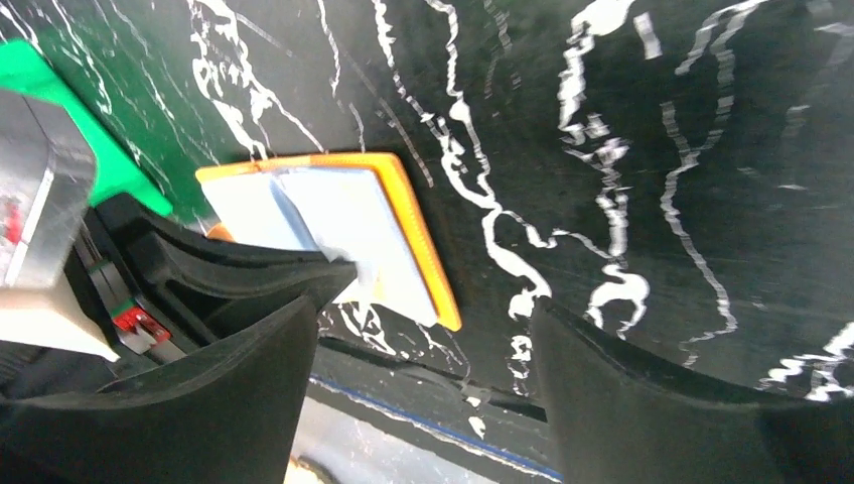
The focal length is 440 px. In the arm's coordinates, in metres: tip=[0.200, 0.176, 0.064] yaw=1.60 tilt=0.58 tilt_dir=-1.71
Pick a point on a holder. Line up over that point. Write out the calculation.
Holder: at (403, 216)
Where the gripper would land: (490, 217)
Error right in the image ≈ -0.039 m
Error up in the image ≈ -0.012 m
Image right, in the arm's axes = (cos(yaw), sin(yaw)) = (cos(1.60), sin(1.60)) = (-0.029, 1.000)
Image up, in the arm's axes = (-sin(yaw), cos(yaw)) = (-1.000, -0.029)
Move = error right * image right + error up * image up = -0.039 * (-0.029, 1.000) + (-0.012) * (-1.000, -0.029) = (0.013, -0.039) m
Target = tip + move = (0.200, 0.176) + (0.013, -0.039) = (0.213, 0.137) m
Length of the move = sqrt(0.013^2 + (-0.039)^2) = 0.041 m
Lined up already (within 0.02 m)? 0.041 >= 0.02, so no
